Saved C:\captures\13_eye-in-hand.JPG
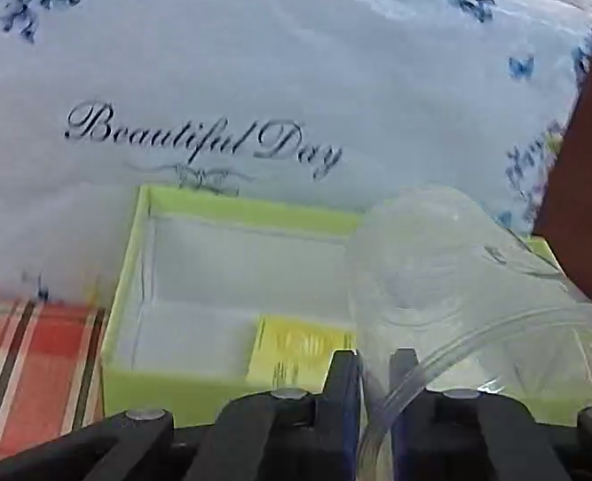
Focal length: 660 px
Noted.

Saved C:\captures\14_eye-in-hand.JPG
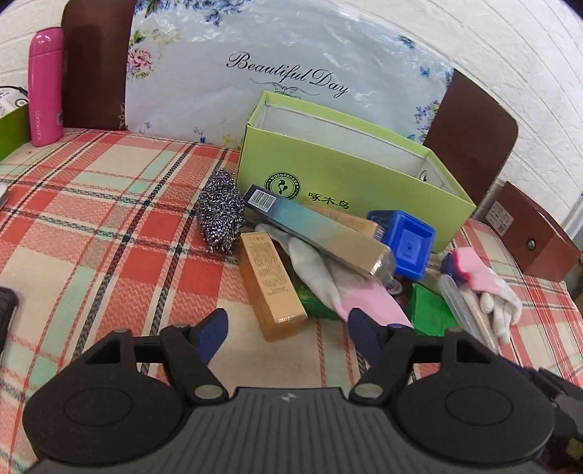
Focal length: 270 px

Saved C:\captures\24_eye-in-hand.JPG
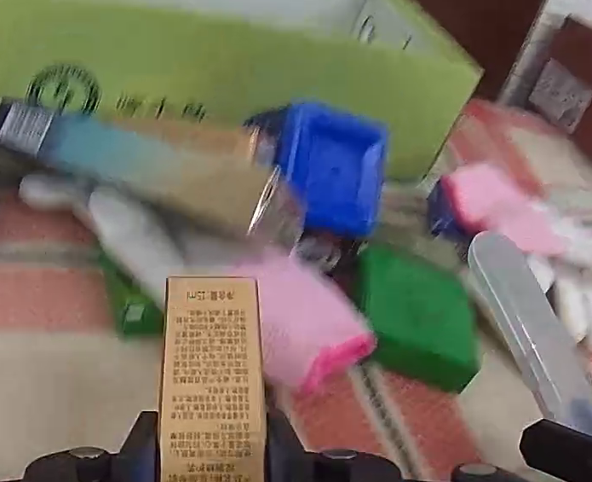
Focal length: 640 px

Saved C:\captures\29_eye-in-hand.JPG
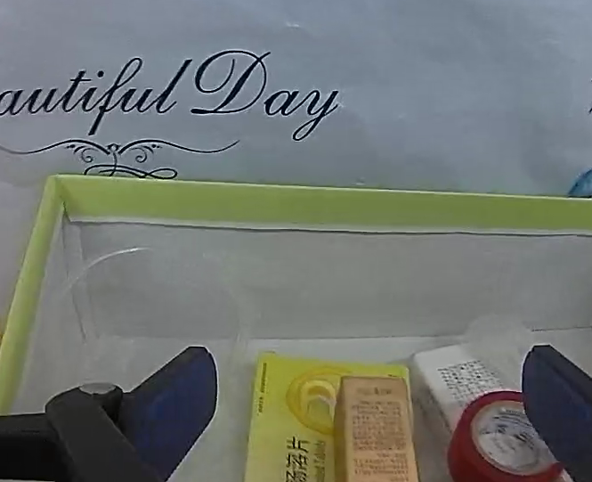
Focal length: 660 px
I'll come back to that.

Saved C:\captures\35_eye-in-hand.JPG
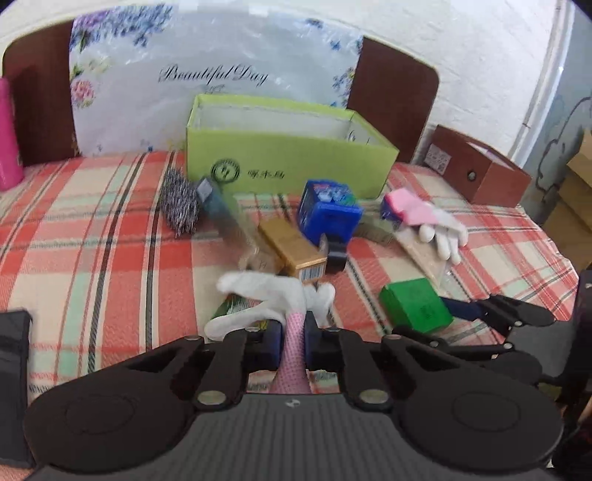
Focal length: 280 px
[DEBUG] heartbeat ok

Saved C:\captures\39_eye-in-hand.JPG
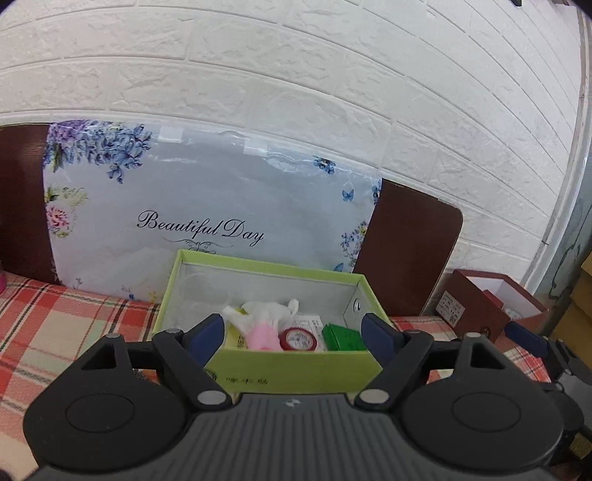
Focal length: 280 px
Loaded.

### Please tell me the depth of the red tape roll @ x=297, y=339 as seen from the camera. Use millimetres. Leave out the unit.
342

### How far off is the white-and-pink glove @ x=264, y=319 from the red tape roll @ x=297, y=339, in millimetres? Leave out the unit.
51

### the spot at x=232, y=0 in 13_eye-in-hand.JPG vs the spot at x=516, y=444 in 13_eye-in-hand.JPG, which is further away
spot at x=232, y=0 in 13_eye-in-hand.JPG

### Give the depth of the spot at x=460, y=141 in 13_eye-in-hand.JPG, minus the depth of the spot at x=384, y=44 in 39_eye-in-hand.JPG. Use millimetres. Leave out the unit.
125

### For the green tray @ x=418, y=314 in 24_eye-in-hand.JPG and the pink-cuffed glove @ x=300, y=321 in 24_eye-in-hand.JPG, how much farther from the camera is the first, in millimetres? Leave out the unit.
42

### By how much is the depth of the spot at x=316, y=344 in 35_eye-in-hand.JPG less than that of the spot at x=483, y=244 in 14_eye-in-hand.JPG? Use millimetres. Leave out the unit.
301

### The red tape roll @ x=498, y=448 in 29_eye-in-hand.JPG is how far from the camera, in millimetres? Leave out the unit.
237

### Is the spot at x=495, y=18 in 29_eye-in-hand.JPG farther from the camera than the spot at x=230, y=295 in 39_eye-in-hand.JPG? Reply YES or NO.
NO

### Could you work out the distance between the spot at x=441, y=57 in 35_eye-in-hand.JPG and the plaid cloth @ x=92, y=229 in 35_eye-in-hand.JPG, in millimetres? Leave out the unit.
701

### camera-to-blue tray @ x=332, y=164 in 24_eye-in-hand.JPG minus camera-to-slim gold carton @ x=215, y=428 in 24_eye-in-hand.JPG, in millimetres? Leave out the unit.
162

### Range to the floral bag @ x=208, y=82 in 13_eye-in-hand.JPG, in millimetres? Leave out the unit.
380

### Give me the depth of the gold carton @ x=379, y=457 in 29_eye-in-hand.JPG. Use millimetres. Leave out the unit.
210

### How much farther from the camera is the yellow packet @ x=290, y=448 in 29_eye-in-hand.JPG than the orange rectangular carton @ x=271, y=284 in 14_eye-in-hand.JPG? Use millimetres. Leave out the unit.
61

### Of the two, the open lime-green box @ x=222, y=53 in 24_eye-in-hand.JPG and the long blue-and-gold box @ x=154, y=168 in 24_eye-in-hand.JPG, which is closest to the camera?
long blue-and-gold box

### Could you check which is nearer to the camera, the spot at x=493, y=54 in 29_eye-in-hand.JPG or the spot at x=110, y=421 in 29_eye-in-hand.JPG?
spot at x=110, y=421 in 29_eye-in-hand.JPG

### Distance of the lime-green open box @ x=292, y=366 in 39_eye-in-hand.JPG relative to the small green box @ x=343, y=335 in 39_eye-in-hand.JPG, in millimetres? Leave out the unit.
122

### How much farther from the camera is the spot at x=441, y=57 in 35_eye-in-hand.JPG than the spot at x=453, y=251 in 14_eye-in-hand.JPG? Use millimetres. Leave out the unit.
141

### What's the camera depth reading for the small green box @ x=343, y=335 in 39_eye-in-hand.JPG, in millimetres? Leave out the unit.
366

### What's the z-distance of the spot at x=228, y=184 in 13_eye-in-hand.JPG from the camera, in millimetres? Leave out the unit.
418

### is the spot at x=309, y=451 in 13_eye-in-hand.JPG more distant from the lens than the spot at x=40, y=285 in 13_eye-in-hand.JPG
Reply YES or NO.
NO

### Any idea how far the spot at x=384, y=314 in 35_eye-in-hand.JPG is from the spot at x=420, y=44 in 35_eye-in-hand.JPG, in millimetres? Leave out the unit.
533

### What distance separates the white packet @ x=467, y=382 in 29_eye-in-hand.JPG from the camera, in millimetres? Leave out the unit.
280

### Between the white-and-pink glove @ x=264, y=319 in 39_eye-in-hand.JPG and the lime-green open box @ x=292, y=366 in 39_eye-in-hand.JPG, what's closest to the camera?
lime-green open box

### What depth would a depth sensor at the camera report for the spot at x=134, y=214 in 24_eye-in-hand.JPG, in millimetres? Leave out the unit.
240

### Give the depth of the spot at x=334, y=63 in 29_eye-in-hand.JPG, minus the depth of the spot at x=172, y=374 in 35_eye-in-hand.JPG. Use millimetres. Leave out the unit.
176

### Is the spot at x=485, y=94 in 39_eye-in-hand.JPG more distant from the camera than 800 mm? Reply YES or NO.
NO

